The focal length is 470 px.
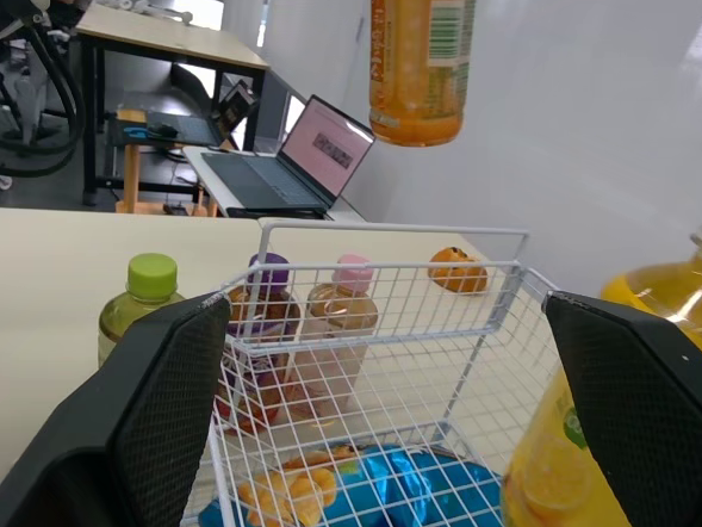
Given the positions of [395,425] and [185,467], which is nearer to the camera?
[185,467]

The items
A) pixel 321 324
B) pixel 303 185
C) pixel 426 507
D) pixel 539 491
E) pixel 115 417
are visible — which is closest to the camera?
pixel 115 417

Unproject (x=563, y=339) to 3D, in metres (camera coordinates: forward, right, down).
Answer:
(0.098, 0.045, 0.016)

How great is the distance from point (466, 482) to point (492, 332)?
0.116m

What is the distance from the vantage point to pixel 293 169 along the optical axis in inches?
52.25

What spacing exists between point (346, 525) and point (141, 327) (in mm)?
220

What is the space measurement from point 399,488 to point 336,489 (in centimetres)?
3.9

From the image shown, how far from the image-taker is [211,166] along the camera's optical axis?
4.061 ft

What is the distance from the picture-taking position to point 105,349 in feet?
1.006

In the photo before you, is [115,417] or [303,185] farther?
[303,185]

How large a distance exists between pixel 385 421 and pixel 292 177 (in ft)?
3.190

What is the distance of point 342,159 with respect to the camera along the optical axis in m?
1.227

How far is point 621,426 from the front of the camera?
0.249ft

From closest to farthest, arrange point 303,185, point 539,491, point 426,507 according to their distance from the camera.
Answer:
point 539,491, point 426,507, point 303,185

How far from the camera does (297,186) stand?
1252 millimetres

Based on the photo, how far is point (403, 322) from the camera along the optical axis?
1.868 feet

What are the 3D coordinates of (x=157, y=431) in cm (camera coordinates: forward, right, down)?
(6.5, -2.7, 2.4)

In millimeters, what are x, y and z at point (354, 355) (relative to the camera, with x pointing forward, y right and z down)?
(386, 2, 77)

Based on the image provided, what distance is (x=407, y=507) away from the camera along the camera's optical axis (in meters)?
0.267

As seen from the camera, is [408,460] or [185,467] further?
[408,460]

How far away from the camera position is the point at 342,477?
26.9cm

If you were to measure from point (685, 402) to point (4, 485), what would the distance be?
0.086m

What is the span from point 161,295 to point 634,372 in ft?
0.943
